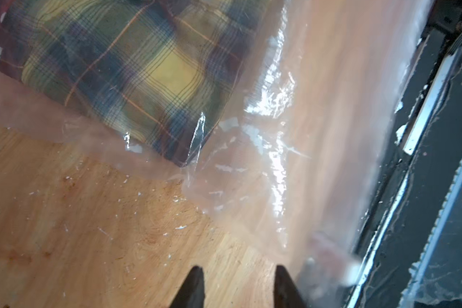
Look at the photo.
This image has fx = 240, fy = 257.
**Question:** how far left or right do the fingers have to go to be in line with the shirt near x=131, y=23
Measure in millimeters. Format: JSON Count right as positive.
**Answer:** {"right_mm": -108}

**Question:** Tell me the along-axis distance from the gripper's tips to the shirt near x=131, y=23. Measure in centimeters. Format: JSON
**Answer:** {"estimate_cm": 21.5}

